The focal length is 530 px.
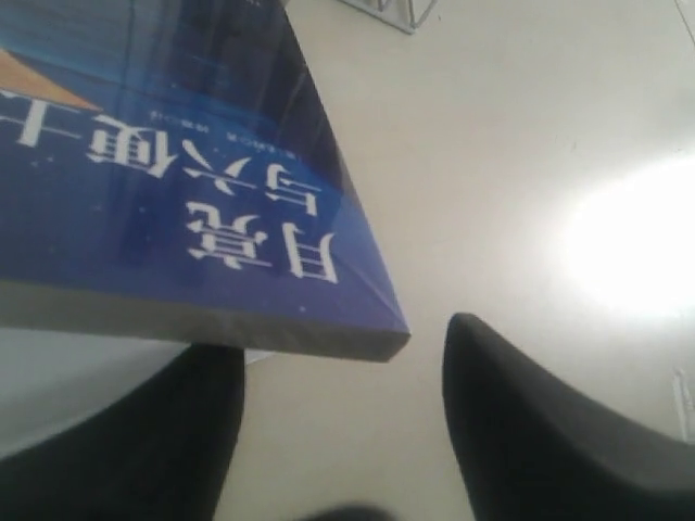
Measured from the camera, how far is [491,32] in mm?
427

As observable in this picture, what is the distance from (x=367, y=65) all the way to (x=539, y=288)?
0.180 meters

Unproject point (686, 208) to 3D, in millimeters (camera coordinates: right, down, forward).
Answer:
(345, -28, 547)

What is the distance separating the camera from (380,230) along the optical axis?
0.938 feet

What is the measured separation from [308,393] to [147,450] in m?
0.168

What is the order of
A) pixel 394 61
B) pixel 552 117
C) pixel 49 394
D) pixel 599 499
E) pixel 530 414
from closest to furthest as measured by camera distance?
pixel 599 499 → pixel 530 414 → pixel 49 394 → pixel 394 61 → pixel 552 117

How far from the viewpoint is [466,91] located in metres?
0.379

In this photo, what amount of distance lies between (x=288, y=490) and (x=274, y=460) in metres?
0.012

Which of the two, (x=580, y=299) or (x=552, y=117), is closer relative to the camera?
(x=580, y=299)

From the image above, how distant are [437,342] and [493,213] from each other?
11.0 cm

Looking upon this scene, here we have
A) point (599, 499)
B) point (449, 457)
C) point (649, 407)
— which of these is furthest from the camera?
point (649, 407)

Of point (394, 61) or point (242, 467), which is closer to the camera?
point (242, 467)

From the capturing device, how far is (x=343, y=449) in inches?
8.95

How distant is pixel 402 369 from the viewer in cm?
26.1

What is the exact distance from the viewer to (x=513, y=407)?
83mm

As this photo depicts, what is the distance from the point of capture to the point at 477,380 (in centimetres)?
9.8

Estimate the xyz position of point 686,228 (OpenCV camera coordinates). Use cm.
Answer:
(33.5, -0.8, 53.0)

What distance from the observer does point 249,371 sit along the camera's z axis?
0.215 m

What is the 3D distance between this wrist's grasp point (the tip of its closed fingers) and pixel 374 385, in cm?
13.4

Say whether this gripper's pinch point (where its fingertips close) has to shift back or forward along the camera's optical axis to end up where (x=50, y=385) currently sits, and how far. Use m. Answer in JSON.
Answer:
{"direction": "forward", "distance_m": 0.052}

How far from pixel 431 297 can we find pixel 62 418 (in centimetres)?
18.3

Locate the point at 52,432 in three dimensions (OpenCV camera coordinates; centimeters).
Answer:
(-9.1, 6.1, 16.8)

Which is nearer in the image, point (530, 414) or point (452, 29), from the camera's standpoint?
point (530, 414)

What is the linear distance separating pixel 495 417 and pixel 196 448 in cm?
4.9

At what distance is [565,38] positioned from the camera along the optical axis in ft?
1.656

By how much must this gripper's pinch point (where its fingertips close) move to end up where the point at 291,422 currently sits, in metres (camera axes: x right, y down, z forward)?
(-0.024, 0.044, 0.098)

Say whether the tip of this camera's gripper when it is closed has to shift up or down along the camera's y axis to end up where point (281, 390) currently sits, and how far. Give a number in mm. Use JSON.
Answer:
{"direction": "down", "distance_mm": 31}
